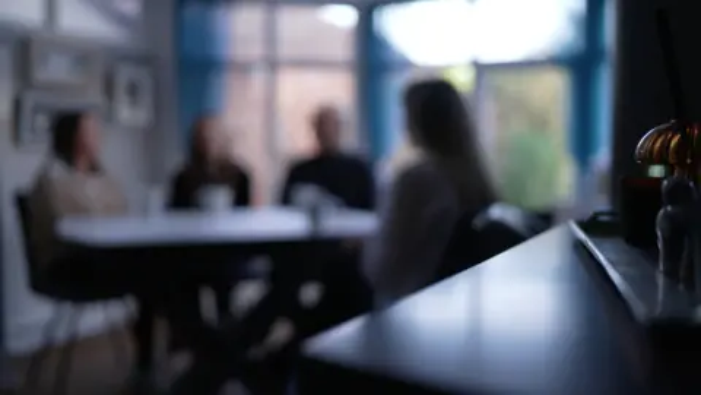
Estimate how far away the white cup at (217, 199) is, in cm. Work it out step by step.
Edges: (195, 197), (234, 197)
True size ≈ 16.3 cm
Size in pixels = 234 - 195 = 39 px
Focal length ≈ 980 px
Depth = focal length * true size / size in pixels = 980 * 16.3 / 39 = 409.6 cm
